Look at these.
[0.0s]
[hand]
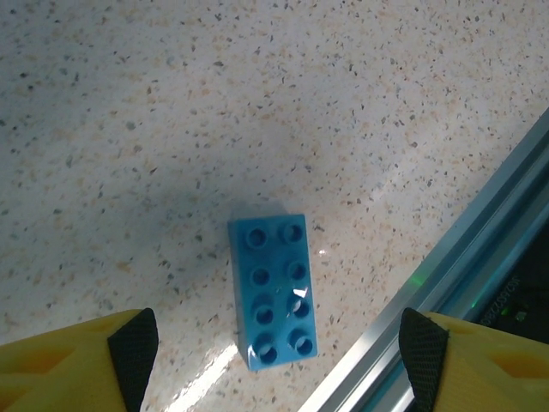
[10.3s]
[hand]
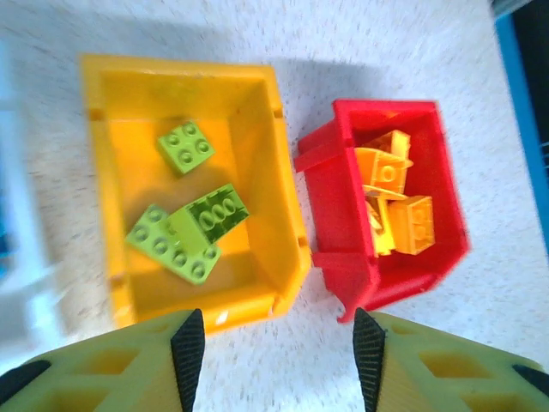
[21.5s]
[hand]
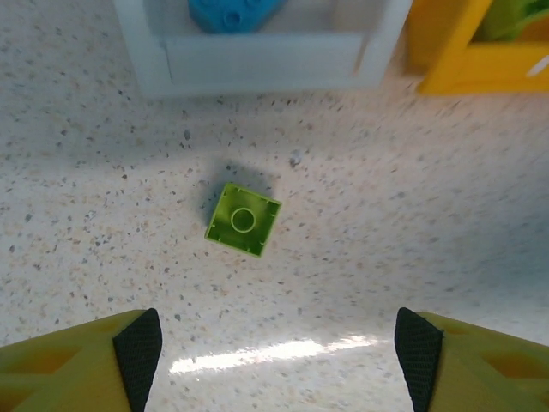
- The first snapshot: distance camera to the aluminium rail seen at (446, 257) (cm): 20
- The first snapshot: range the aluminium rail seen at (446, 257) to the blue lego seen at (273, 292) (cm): 12
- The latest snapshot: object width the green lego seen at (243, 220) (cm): 3
